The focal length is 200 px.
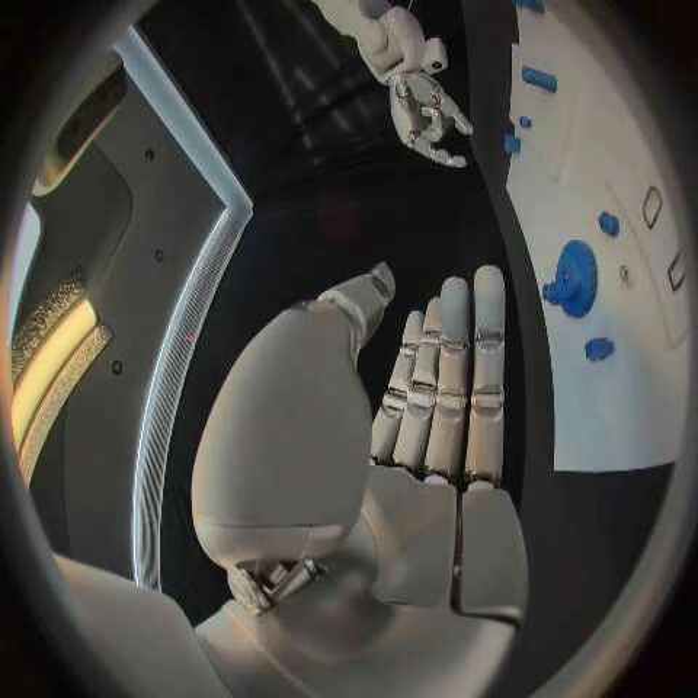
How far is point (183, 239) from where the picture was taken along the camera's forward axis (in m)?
1.156

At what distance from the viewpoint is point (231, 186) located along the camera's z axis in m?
1.472

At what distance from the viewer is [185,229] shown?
115.6cm

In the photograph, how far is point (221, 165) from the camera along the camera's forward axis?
1326 millimetres

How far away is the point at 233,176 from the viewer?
4.798 ft
